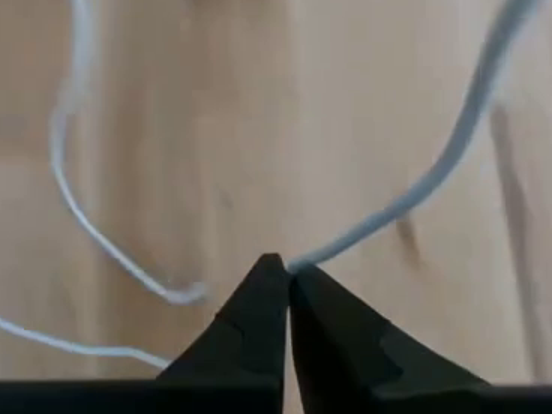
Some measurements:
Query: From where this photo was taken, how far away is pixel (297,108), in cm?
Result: About 19.6cm from the camera.
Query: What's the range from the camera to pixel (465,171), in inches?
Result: 8.5in, roughly.
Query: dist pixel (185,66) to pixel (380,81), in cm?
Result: It's about 8.3cm.
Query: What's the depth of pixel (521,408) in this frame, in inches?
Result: I'd estimate 1.5in.
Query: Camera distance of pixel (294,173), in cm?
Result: 19.2cm or so.
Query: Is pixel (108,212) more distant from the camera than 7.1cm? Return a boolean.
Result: True
